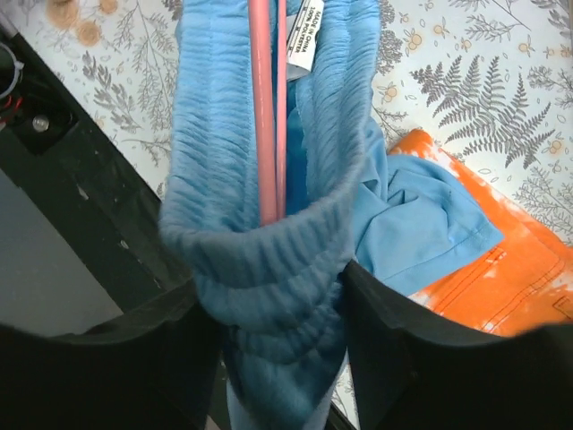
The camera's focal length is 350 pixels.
> I need to know: is the spot at [96, 127] over 18 centimetres from the camera?
yes
> Tell me how far into the scene the spot at [118, 124] sits, measured from the camera.
40.1 centimetres
> What's the z-distance of the spot at [312, 110] from the camera?
15.2 centimetres
> Based on this photo, what's the distance between the spot at [53, 305] and the spot at [107, 293]?
7.3 centimetres
> Depth estimate for the spot at [194, 216], please.
11.0 centimetres
> how far away is the spot at [107, 293] from the camera in this shot
41.1 centimetres
> Estimate the distance between the camera and the spot at [53, 305].
41.9 centimetres
> What's the distance to the spot at [375, 90] from the camera position?
37.4 centimetres
